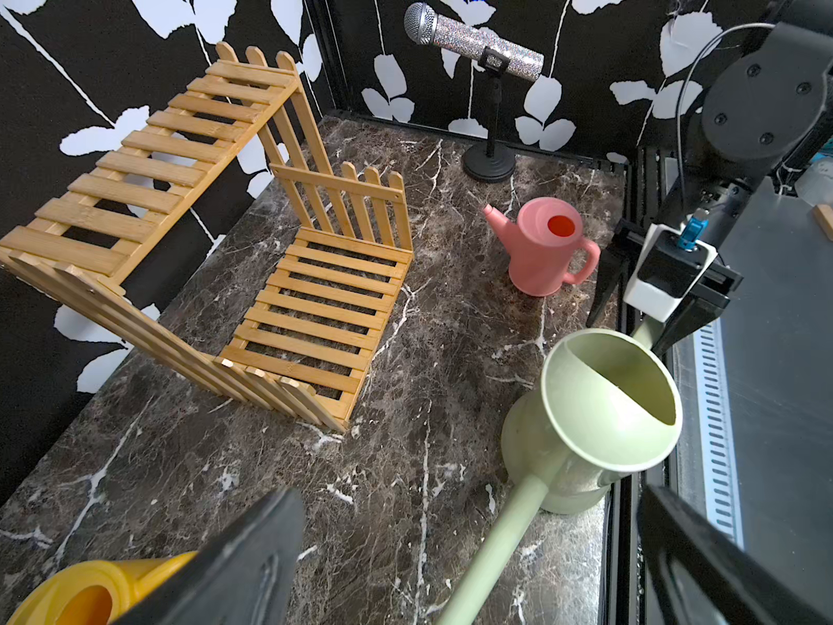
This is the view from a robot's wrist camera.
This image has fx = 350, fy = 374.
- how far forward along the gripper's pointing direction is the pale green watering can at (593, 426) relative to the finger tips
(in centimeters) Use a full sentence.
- The forward offset of the pale green watering can at (593, 426) from the gripper's fingertips along the tool axis is 13.7 centimeters.
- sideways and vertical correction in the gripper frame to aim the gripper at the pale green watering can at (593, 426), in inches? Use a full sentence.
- Aligning the claw with the pale green watering can at (593, 426) in gripper coordinates takes 3.8 inches to the right and 4.4 inches down.
